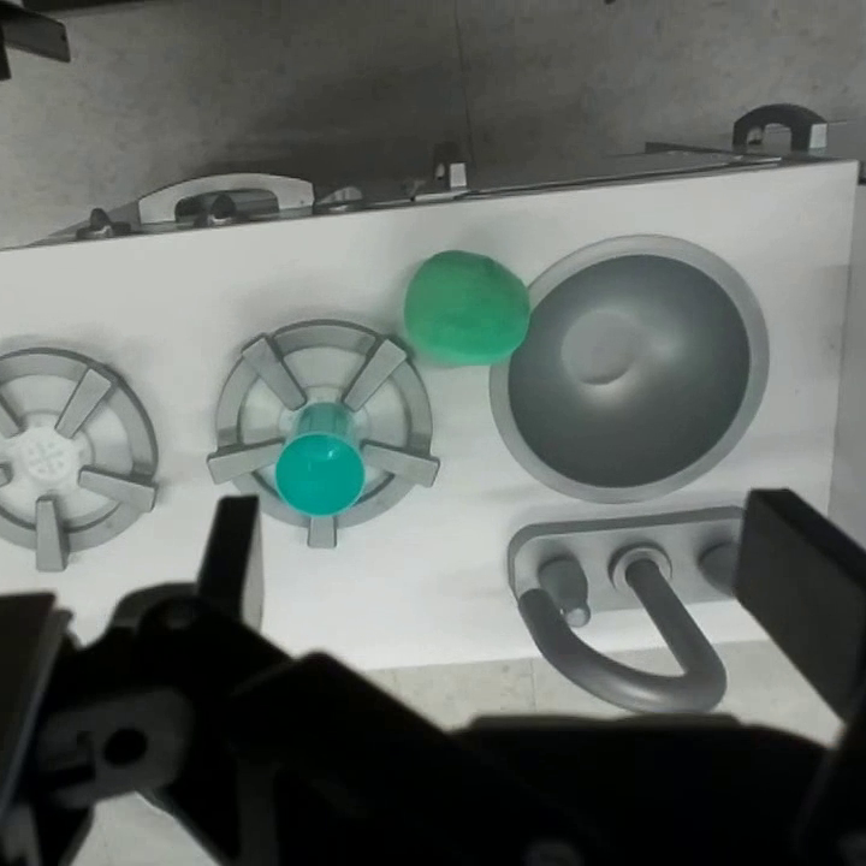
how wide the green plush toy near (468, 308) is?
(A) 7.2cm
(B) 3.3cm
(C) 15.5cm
(A)
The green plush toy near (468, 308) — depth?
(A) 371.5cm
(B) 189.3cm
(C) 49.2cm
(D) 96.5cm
(C)
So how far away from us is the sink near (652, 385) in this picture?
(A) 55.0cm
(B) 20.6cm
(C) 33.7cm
(A)
